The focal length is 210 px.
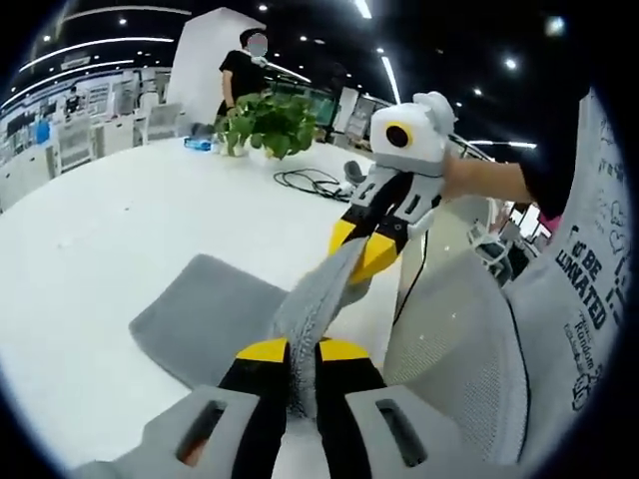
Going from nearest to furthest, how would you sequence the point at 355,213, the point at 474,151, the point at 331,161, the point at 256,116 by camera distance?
the point at 355,213, the point at 256,116, the point at 331,161, the point at 474,151

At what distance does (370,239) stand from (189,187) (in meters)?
0.525

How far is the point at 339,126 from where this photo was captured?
20.095 feet

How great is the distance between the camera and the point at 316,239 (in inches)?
18.16

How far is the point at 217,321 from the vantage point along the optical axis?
0.791 feet

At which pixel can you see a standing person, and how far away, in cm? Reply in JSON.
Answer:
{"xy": [245, 70], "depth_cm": 115.7}

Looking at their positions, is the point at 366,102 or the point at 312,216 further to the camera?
the point at 366,102

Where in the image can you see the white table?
(90, 239)

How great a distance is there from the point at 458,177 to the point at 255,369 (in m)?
0.281

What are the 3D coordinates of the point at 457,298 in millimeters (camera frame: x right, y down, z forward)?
(239, 92, 273)

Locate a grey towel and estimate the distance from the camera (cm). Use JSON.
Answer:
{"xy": [205, 314], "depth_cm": 24.3}

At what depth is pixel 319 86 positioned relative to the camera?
1.611m

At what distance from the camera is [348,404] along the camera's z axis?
0.160 ft

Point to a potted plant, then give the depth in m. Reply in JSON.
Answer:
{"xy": [265, 120], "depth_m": 0.613}

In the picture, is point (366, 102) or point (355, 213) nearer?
point (355, 213)

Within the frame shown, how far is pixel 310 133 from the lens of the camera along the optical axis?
0.671 metres

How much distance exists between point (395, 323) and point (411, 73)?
518.7 centimetres

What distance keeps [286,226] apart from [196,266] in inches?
8.86

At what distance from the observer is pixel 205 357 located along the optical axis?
0.197m

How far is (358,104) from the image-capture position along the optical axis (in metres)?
5.596

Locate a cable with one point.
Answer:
[305,180]

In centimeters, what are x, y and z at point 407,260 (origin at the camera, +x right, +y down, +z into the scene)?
(24.6, 4.8, 49.4)
